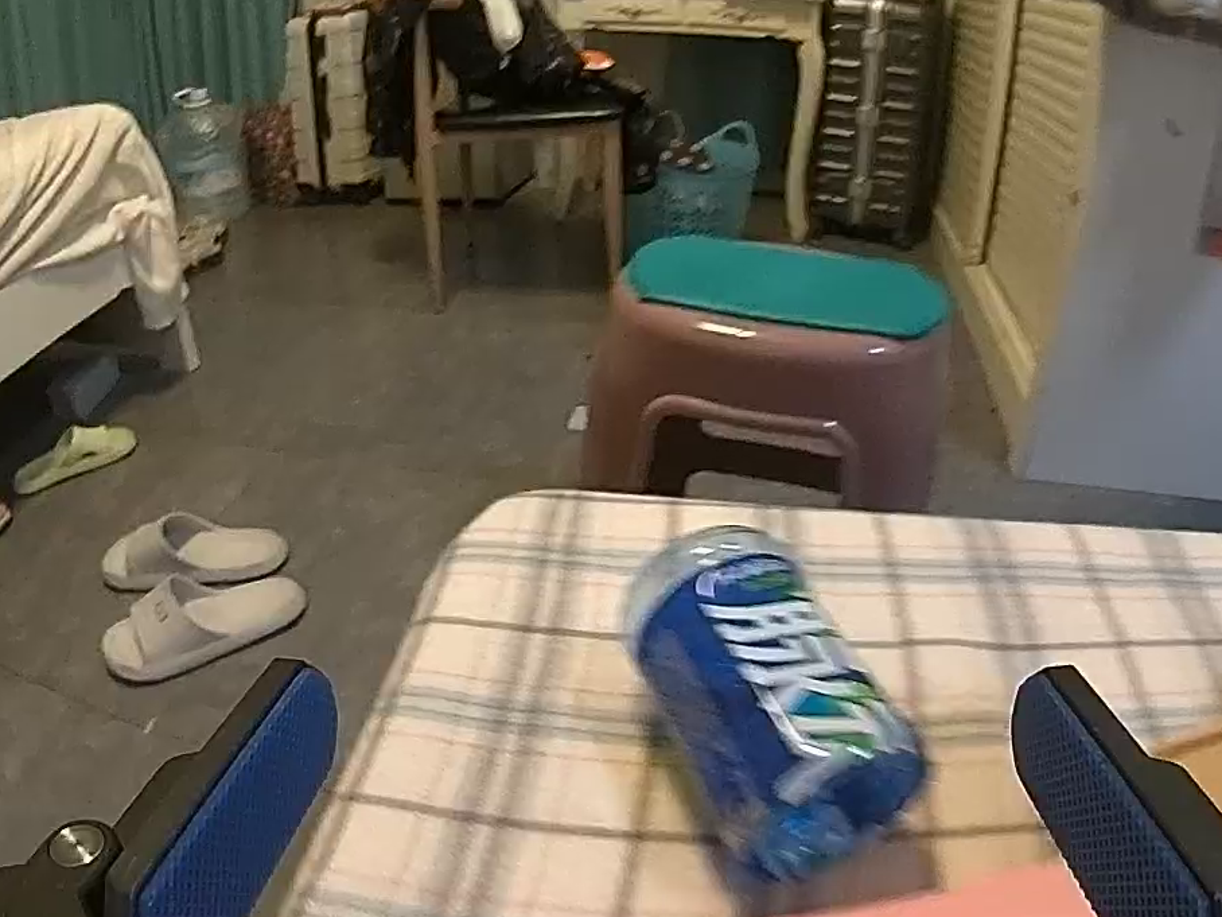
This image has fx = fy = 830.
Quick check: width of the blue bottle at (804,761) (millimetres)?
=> 60 mm
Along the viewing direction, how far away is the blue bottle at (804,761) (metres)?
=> 0.212 m
